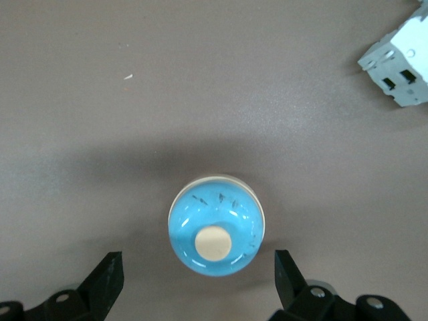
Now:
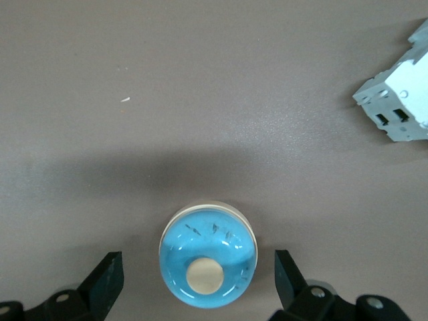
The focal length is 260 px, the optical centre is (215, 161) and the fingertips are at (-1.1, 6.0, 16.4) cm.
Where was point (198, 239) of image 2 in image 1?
[205, 208]
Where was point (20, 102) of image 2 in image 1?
[25, 85]
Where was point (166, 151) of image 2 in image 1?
[171, 127]
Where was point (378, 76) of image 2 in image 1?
[384, 38]
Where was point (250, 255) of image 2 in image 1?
[257, 223]
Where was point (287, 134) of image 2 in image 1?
[291, 104]
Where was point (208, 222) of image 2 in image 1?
[215, 192]
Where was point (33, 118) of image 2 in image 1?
[39, 100]
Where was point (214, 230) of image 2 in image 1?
[220, 199]
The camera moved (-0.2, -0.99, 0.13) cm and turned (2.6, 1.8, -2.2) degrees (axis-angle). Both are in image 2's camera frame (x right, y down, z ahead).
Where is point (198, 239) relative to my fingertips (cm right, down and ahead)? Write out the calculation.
In image 1: (205, 208)
Lens distortion: small
With the camera's turn undone = (205, 208) rotated by (-2.6, -1.8, 2.2) degrees = (195, 220)
Parallax in y = 220 - 239 = -19 px
Pixels from centre = 220 - 161 = 59 px
Depth = (focal length * move down - pixels from centre * move ahead) / parallax = (260 * (-0.99) - 59 * 0.13) / (-19) = (-257.4 - 7.67) / (-19) = -265.07 / (-19) = 14.0 cm
Right of the camera = (x - centre x) * depth / focal length = (198 - 215) * 14.0 / 260 = -0.9 cm
Down from the camera = (y - centre y) * depth / focal length = (239 - 161) * 14.0 / 260 = 4.2 cm
Offset = (right, down, depth) - fingertips = (-0.9, 4.2, 14.0) - (-1.1, 6.0, 16.4) = (0.2, -1.8, -2.4) cm
Between the fingers? no
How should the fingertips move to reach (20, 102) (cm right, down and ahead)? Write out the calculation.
In image 1: (25, 85)
Lens distortion: small, but there's too little parallax to triangulate reliably
Depth ≈ 17.5 cm
Right of the camera ≈ -13.3 cm
Down from the camera ≈ -4.0 cm
Offset = (right, down, depth) - fingertips = (-13.3, -4.0, 17.5) - (-1.1, 6.0, 16.4) = (-12.2, -10.0, 1.1) cm
Between the fingers? no
